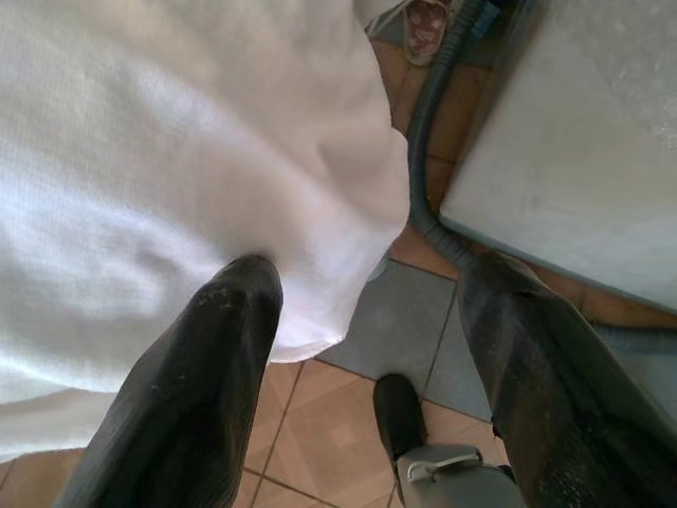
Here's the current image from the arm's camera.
What is the distance between the camera and the tiled floor @ (317, 412)? Answer: approx. 26.4 in
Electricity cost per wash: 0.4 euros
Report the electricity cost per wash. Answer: The electricity cost per wash is 0.4 euros.
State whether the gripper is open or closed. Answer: It is open.
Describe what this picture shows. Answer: Two dark gripper fingers reach over a tiled floor, with a large pinkish white cloth on the left, a grey ribbed hose in the middle and a pale, flat-sided object on the right.
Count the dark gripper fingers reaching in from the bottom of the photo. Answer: Two gripper fingers.
